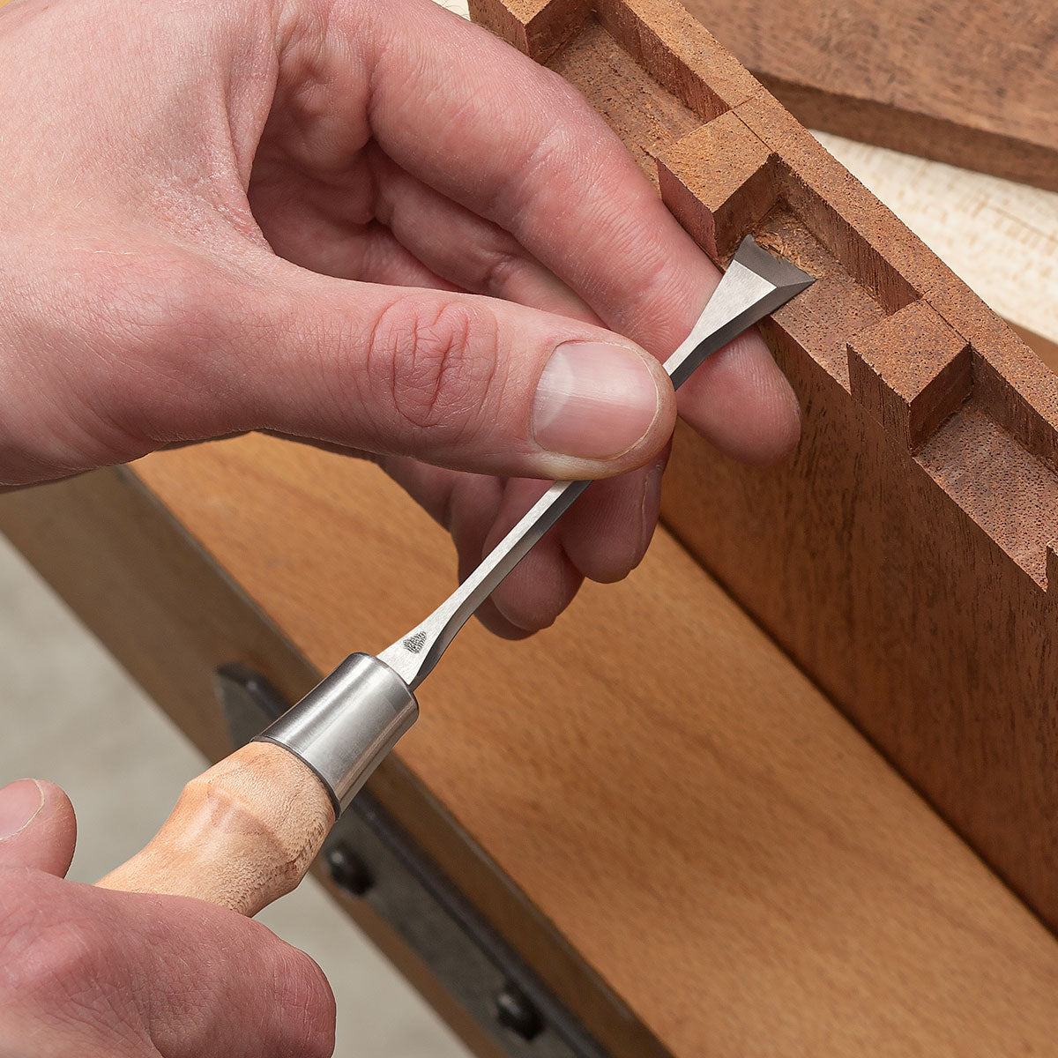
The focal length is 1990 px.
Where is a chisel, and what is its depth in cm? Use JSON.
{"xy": [369, 691], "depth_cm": 29.6}
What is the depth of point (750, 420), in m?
0.33
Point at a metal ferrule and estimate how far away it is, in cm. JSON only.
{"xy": [347, 724], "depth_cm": 29.4}
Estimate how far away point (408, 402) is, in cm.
31.4
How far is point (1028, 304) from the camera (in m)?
0.39
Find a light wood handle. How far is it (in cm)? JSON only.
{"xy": [234, 832], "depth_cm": 28.5}
